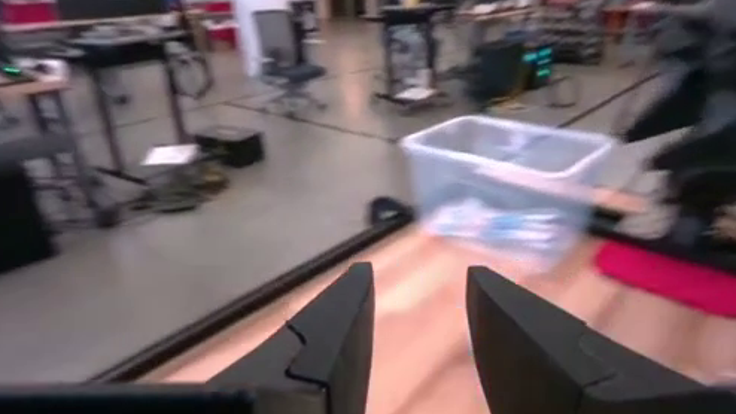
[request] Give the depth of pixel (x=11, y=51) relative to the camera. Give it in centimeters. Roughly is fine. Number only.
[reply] 268
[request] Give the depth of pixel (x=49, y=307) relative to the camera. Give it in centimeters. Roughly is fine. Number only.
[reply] 213
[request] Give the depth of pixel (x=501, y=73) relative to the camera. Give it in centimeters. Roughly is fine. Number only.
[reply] 453
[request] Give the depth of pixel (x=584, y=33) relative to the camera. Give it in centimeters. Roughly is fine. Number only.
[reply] 522
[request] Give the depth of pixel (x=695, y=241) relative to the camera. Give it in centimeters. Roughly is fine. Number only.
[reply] 62
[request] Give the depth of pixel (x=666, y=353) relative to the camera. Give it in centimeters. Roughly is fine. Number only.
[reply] 49
